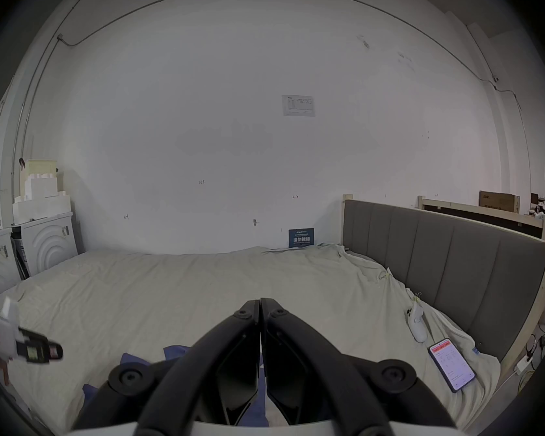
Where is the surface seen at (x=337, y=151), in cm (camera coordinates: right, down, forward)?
(45.6, -46.3, 119.1)

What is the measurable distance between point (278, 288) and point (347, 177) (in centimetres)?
93.4

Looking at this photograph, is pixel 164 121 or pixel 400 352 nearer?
pixel 400 352

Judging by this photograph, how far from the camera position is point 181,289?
2.141 feet

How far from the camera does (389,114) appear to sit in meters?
1.18

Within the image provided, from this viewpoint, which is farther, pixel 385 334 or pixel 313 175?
pixel 313 175

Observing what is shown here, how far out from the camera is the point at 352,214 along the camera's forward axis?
1.03m

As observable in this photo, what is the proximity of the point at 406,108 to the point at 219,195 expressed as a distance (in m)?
1.76

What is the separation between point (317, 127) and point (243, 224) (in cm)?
83.6

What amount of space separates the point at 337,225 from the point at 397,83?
57.38 inches

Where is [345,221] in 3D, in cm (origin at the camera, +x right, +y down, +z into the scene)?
(46.5, 2.4, 112.6)

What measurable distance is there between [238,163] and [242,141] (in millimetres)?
143

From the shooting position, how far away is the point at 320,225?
1254 mm

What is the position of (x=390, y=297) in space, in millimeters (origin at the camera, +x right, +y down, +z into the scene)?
(407, 267, 515)

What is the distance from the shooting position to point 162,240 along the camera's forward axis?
45.19 inches

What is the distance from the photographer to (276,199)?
119.6cm

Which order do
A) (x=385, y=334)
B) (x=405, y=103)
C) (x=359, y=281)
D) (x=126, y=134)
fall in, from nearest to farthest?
(x=385, y=334)
(x=359, y=281)
(x=126, y=134)
(x=405, y=103)

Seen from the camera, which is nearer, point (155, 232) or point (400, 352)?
point (400, 352)

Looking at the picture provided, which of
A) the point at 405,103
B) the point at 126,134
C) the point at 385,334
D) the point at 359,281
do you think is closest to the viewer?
the point at 385,334

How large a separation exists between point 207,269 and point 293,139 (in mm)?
944

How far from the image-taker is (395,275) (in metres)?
0.61

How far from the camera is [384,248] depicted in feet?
2.32

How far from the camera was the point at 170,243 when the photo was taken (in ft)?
3.79
